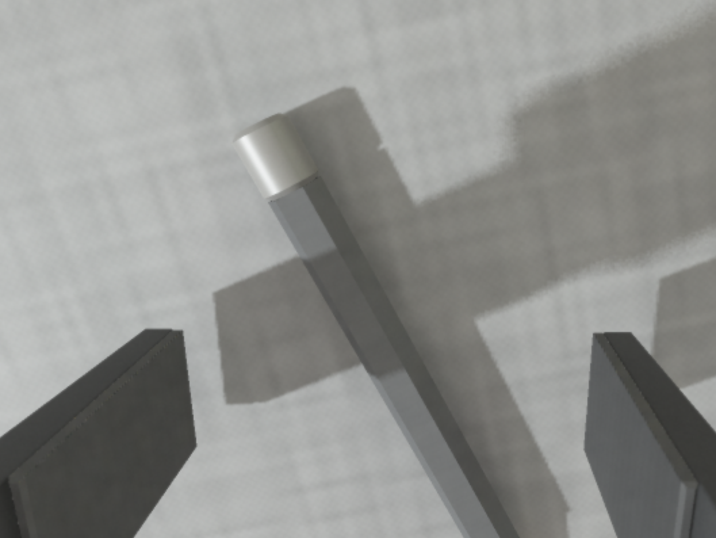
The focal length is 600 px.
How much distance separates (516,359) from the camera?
0.378 ft

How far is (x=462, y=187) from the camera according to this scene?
106mm

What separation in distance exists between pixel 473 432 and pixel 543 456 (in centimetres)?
1.6

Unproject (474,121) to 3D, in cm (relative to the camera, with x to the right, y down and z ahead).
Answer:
(2.1, -2.6, 10.2)

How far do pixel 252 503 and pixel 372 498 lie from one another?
0.025 metres

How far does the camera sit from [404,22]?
0.099 metres

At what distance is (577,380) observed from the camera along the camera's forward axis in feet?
0.378

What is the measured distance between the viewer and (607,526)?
125 millimetres

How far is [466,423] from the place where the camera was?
121 millimetres

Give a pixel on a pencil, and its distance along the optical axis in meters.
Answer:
(378,338), 0.106 meters

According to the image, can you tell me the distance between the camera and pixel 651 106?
0.098 m

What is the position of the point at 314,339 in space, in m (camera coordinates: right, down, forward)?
(-0.008, 0.014, 0.118)

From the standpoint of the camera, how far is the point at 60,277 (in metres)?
0.119
